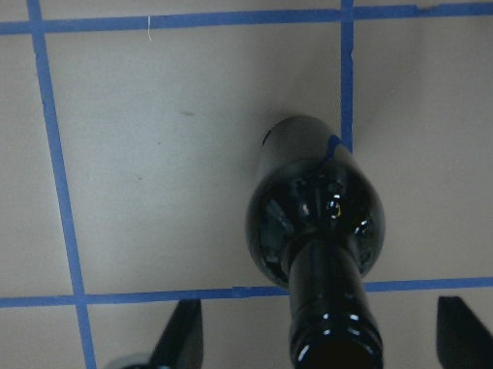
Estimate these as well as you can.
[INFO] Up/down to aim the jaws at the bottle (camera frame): up
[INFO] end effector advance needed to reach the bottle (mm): 43
